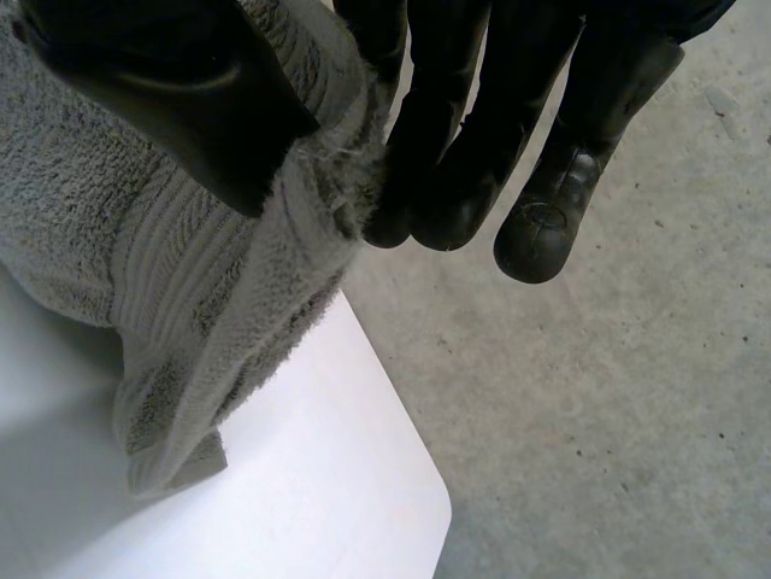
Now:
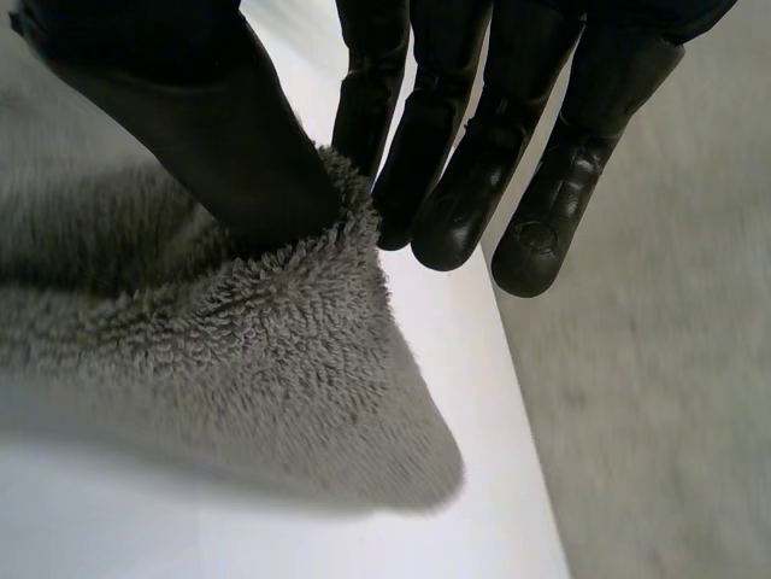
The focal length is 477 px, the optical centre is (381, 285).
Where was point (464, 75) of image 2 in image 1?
on the gripper
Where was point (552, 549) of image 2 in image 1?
[366, 360]
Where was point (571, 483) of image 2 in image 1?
[374, 308]
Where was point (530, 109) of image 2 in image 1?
on the gripper
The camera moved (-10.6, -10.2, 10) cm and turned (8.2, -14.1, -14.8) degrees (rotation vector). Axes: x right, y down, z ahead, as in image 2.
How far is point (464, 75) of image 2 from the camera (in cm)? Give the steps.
In image 1: it moves with the camera, so can't triangulate
Depth by eye: about 13.0 cm
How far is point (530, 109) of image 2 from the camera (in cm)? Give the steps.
In image 1: it moves with the camera, so can't triangulate
Depth by eye: about 11.7 cm
